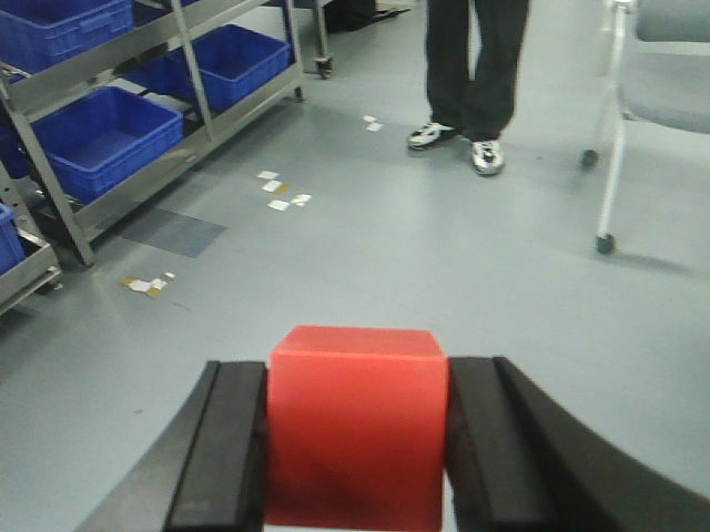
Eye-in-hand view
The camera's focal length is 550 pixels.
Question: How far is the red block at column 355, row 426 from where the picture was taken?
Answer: About 0.10 m.

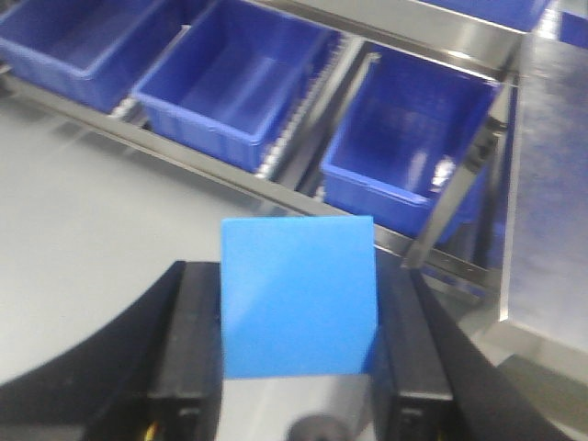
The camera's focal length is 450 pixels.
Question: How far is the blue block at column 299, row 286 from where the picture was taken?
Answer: About 0.10 m.

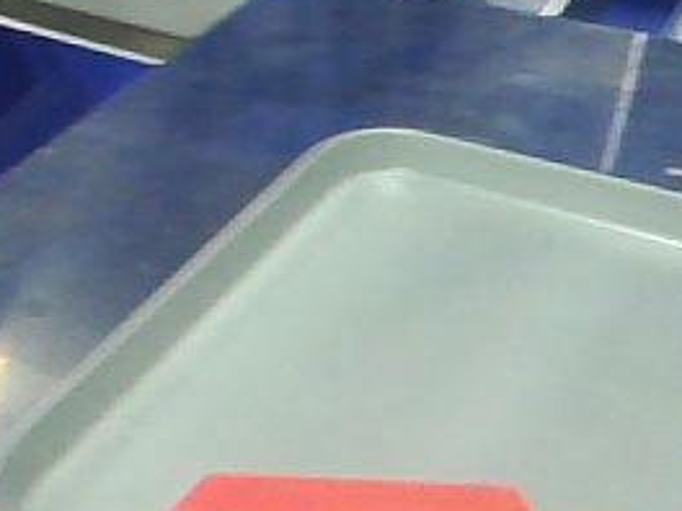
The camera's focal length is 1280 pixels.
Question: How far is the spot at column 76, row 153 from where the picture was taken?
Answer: About 0.55 m.

